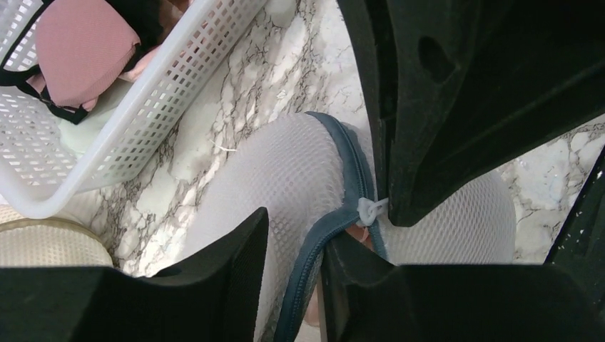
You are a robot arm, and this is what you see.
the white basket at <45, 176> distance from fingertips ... 27.6 centimeters
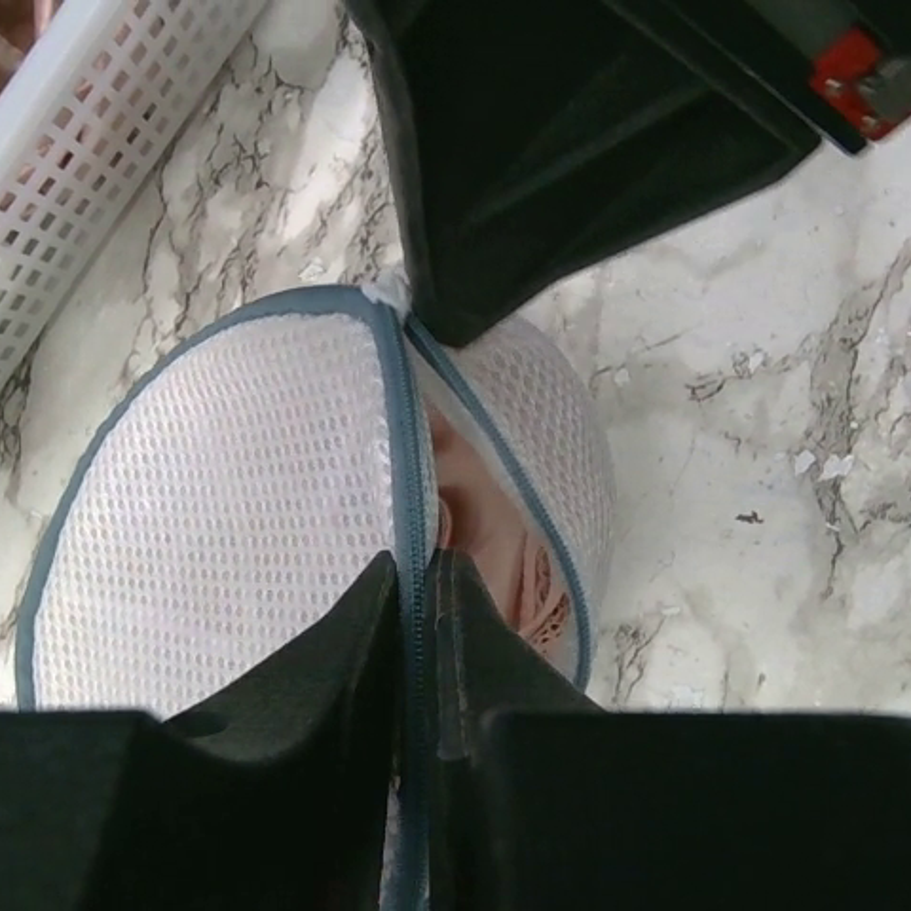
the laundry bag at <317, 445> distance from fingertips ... 3.6 centimeters
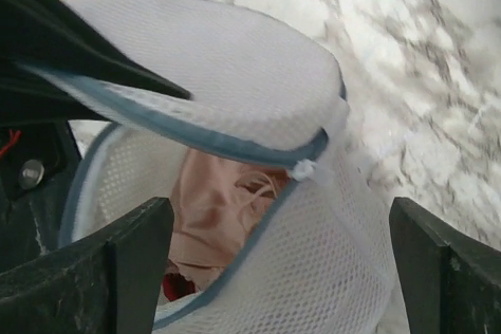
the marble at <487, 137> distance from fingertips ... 21.9 centimeters
